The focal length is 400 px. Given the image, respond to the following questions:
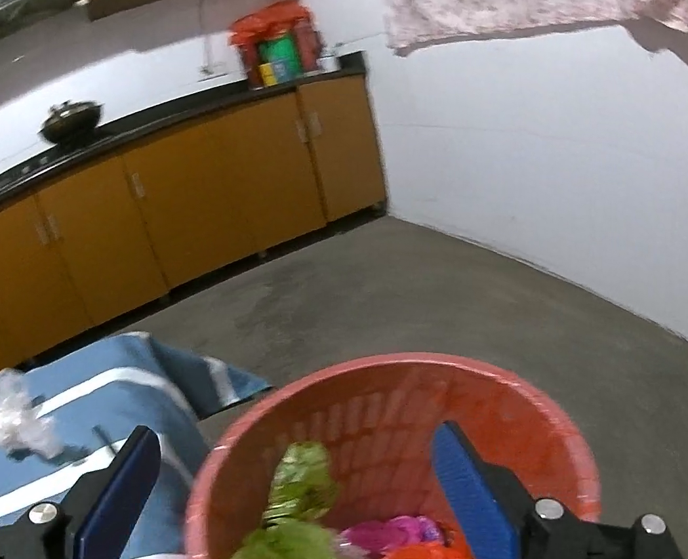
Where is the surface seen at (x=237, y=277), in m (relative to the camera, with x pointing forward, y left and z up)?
(1.800, 0.481, 0.014)

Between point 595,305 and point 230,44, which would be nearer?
point 595,305

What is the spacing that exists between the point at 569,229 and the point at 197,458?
51.01 inches

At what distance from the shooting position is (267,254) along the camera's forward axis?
1912 mm

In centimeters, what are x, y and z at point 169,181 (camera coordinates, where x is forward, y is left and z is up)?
(148.5, 68.5, 40.7)

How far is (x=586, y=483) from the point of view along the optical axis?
19.9cm

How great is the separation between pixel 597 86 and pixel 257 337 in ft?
4.434

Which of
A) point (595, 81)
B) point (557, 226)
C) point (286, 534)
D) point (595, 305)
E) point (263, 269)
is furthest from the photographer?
point (263, 269)

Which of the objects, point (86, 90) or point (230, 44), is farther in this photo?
point (230, 44)

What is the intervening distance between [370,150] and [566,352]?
1332mm

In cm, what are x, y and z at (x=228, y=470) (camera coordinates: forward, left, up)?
(26.8, 8.4, -14.1)

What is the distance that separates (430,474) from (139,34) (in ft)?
7.367

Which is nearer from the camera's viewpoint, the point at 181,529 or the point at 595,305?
the point at 181,529

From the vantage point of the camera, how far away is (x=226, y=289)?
5.605 feet

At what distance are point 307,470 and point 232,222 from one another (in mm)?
1519

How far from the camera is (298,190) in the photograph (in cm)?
180.2

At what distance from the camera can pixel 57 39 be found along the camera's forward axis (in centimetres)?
139.3

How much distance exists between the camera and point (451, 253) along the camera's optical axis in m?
1.632

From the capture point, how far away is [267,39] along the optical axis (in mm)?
1801

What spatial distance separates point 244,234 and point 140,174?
0.533 m

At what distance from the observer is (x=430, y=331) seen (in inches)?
47.29

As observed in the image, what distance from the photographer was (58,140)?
1357 mm

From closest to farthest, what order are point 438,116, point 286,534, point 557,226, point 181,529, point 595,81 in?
1. point 286,534
2. point 181,529
3. point 595,81
4. point 557,226
5. point 438,116
